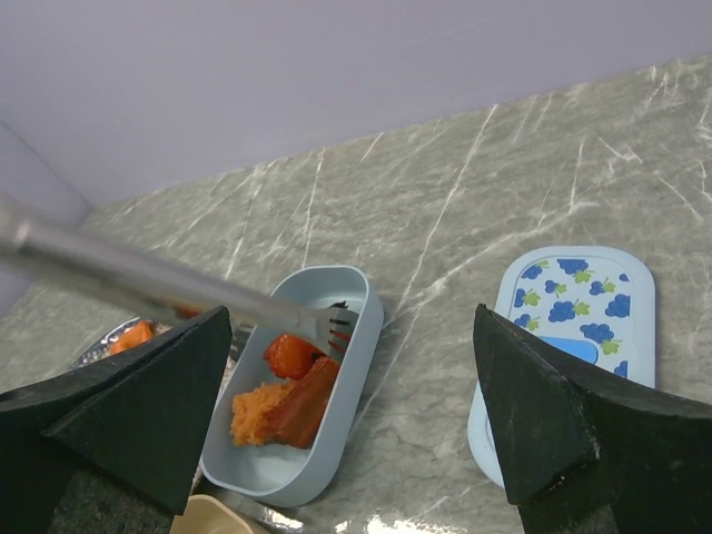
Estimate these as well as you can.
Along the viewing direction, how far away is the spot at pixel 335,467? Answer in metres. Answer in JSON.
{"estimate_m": 0.295}
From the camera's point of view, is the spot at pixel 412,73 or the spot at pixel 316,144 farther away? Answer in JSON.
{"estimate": "spot at pixel 316,144"}
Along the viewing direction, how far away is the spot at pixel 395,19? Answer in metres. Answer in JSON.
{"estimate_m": 0.483}
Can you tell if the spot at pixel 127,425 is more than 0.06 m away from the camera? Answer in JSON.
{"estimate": true}
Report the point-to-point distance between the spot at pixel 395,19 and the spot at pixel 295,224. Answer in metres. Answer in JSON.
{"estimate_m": 0.257}
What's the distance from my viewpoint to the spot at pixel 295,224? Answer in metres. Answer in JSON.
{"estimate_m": 0.532}
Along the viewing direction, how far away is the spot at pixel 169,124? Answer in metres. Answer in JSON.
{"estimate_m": 0.676}
